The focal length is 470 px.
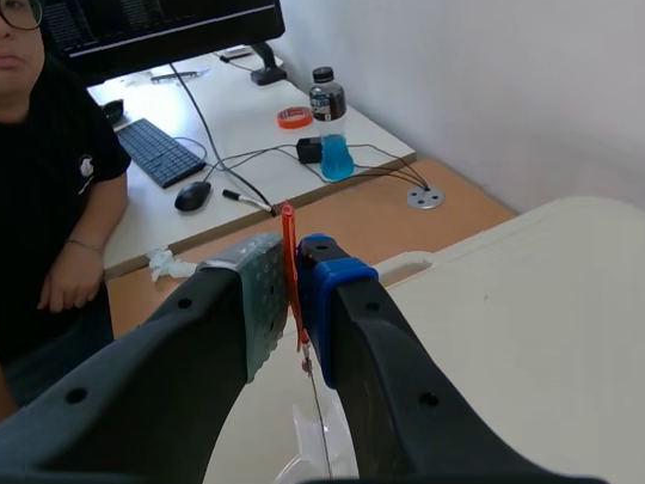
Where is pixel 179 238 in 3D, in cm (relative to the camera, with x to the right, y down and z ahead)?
(-27.4, -0.7, 90.8)

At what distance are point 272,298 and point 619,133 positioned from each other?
62.7cm

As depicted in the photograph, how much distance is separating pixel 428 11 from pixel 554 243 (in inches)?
22.48

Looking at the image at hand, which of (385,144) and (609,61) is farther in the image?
(385,144)

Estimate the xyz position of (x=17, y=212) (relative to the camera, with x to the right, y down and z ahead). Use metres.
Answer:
(-0.496, -0.049, 0.768)

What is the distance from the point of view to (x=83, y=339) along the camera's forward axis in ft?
3.051

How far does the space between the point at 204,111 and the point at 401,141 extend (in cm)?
62.2

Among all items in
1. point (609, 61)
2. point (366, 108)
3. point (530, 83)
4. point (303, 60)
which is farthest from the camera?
point (303, 60)

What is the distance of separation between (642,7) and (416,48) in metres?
0.460

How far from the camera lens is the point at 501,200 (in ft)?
2.818

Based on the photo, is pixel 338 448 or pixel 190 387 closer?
pixel 190 387

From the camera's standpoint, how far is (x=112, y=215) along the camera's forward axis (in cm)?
96.7

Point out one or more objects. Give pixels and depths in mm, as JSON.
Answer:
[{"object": "person", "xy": [20, 195], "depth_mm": 771}, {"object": "bottle", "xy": [332, 123], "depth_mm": 920}, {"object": "orange handle", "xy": [288, 261], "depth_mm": 125}, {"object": "keyboard", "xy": [161, 152], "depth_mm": 1183}]

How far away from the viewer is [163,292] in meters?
0.810

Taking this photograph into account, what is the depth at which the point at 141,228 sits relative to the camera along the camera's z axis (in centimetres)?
95.2

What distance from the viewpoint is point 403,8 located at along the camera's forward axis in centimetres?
89.4

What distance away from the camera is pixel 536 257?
42.7cm

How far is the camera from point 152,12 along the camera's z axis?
1.144m
